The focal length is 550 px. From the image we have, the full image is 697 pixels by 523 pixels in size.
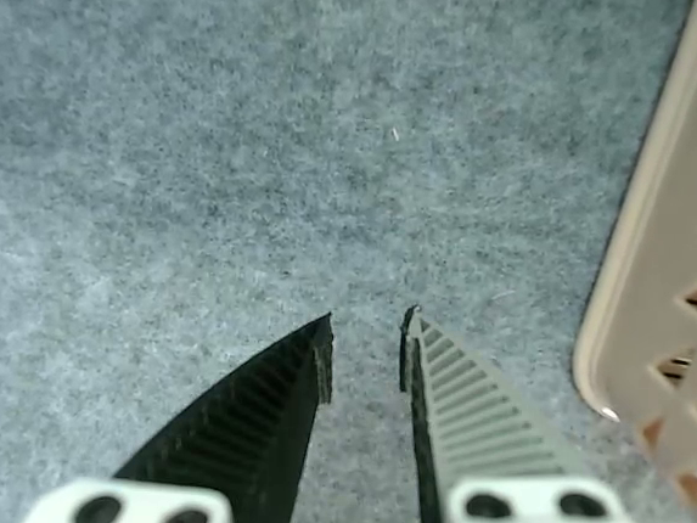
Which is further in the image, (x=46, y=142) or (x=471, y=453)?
(x=46, y=142)

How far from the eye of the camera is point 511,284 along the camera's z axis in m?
0.137

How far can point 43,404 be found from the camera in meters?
0.150

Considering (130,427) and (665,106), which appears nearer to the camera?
(665,106)

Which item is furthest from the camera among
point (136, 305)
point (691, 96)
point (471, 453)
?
point (136, 305)

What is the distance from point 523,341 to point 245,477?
3.32 inches

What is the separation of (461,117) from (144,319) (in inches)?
3.67

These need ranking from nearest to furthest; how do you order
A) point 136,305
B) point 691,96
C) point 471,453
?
1. point 471,453
2. point 691,96
3. point 136,305

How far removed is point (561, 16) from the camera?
11.9 centimetres

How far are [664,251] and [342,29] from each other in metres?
0.083

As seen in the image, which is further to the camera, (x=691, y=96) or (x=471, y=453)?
(x=691, y=96)

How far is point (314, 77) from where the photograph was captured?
4.86 inches

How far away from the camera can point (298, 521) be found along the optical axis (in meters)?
0.158

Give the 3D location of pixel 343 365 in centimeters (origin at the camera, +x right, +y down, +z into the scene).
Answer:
(-0.1, 2.7, 14.4)

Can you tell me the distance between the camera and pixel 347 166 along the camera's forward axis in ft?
0.423

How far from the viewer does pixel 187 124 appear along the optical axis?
127mm

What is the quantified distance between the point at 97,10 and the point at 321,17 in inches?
1.96

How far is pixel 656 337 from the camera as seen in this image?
113mm

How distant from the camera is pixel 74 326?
0.470ft

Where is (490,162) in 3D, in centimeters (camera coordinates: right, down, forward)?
(3.3, -2.3, 12.8)

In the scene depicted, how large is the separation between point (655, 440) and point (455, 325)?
1.94 inches

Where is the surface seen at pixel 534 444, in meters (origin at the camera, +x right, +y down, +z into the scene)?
(0.030, 0.030, 0.090)

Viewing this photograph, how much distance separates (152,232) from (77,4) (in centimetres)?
5.3
